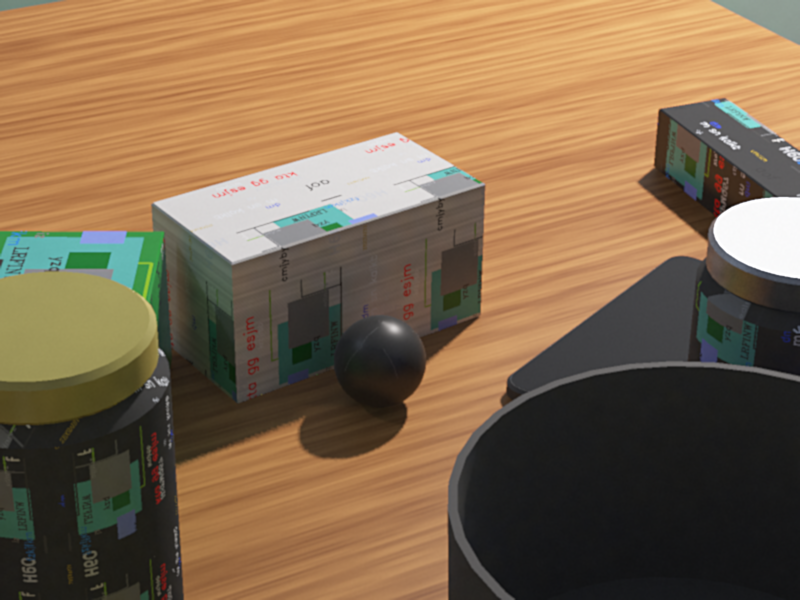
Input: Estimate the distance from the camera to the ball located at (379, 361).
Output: around 76.1cm
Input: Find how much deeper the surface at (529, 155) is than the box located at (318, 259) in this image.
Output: around 23.2cm
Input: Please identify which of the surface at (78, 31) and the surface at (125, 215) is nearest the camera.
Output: the surface at (125, 215)
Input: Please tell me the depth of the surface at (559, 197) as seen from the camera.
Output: around 96.7cm
